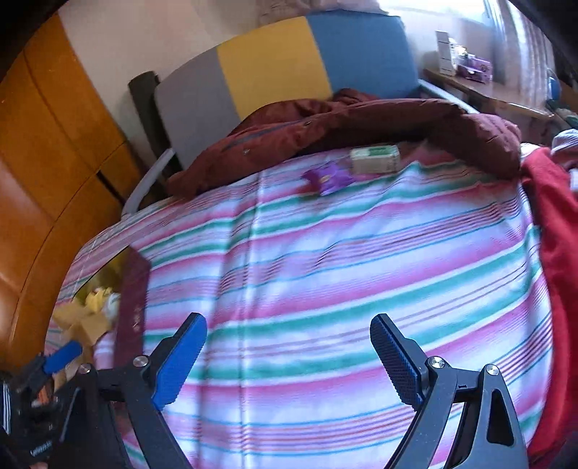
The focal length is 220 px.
the striped bedspread located at <361, 252> camera distance (cm): 23.2
the maroon jacket located at <361, 118> z distance from camera (cm): 30.4
real distance the striped bedspread located at <361, 252> to the maroon jacket located at <361, 118> (cm): 23.8
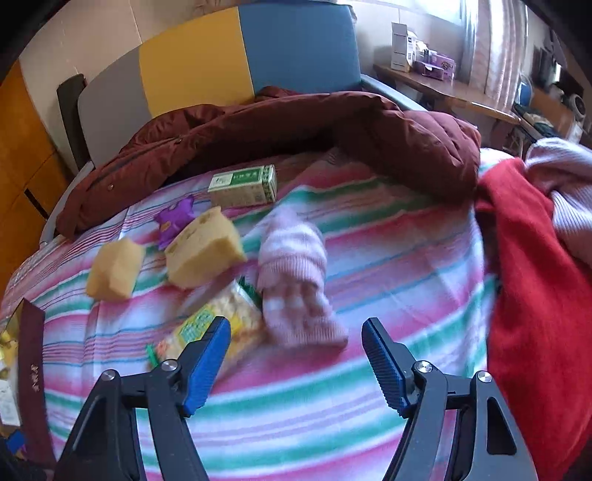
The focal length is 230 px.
the pink striped knitted sock located at <296, 281> camera distance (cm): 15.5
the point at <273, 158> z distance from camera (cm): 29.2
real distance the pink striped knitted sock located at <296, 281> to the point at <204, 224> (cm): 9.6
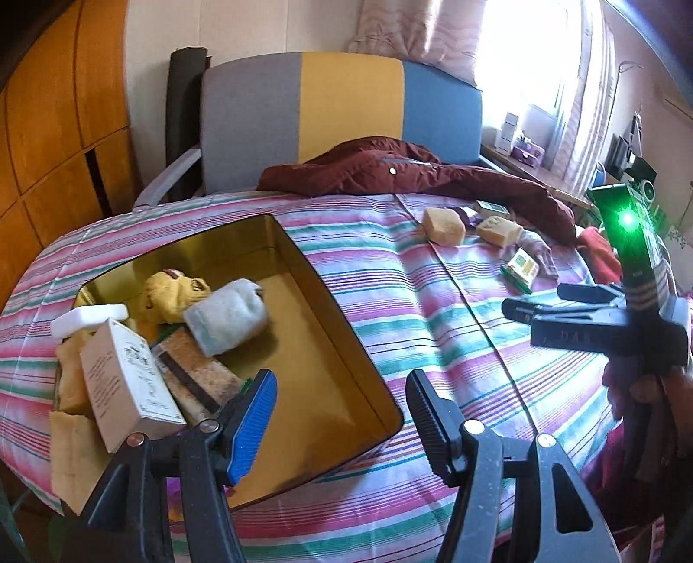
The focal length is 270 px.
the box located at <346, 347> camera distance (cm): 20.6
the point at <361, 438> z distance from camera (cm): 18.5
real distance the point at <254, 498> to the carton located at <130, 381> (cm): 11.8
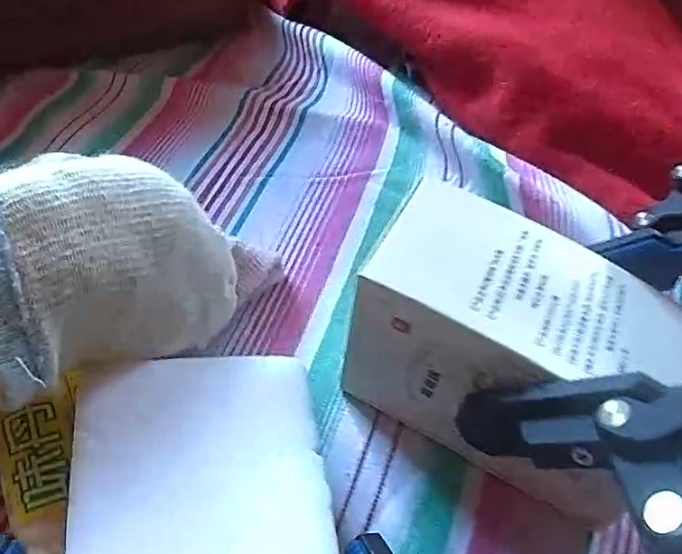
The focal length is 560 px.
the yellow snack packet located at <38, 465> camera distance (cm): 11.9
the rolled grey-cream sock located at <79, 275> z distance from camera (cm): 10.9
real distance the striped bedsheet located at <377, 185> to the rolled grey-cream sock located at <79, 275> (cm): 15.2
